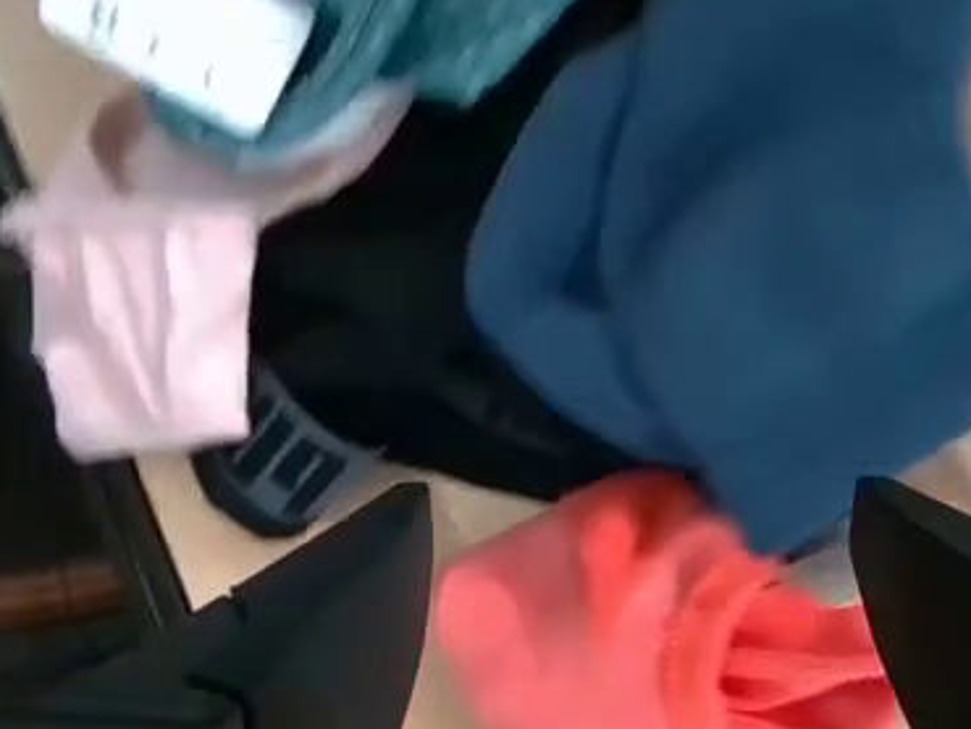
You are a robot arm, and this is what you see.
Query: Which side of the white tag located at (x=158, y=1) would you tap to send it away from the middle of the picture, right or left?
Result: Right
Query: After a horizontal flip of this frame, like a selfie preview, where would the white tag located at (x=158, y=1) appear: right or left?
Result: Right
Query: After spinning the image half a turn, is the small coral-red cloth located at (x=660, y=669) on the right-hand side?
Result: No
